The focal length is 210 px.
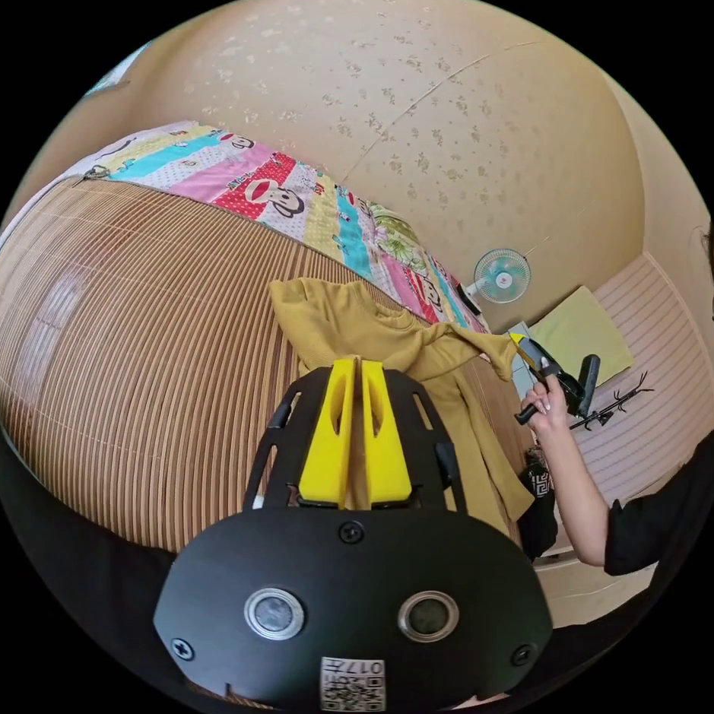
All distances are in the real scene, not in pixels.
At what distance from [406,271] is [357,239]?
0.242 meters

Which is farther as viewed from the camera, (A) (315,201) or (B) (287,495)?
(A) (315,201)

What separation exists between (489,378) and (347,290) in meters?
0.720

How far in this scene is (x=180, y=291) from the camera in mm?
201

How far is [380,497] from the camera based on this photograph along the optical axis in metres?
0.058

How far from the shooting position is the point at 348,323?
0.359 meters

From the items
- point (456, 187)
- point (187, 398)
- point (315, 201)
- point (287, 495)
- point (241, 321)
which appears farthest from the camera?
point (456, 187)

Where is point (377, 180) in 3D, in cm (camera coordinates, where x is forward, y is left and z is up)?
(86.3, -9.8, 88.6)

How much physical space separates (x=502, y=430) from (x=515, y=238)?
1325 mm

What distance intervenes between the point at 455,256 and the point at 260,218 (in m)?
1.286

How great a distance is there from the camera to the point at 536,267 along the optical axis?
128.9cm

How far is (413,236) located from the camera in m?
0.913

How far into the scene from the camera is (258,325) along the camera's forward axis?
0.254 m

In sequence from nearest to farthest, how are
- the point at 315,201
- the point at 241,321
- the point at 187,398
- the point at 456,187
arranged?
1. the point at 187,398
2. the point at 241,321
3. the point at 315,201
4. the point at 456,187

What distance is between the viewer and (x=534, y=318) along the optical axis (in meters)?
1.815

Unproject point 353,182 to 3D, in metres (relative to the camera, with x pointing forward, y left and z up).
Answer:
(0.866, 0.023, 0.869)

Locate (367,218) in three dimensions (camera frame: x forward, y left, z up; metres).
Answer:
(0.841, -0.045, 0.615)

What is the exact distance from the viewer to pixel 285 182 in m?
0.536

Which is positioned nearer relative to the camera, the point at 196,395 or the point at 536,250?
the point at 196,395

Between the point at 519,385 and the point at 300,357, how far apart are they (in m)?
2.150

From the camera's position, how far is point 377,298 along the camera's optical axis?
0.493 metres

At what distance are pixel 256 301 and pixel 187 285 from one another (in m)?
0.097
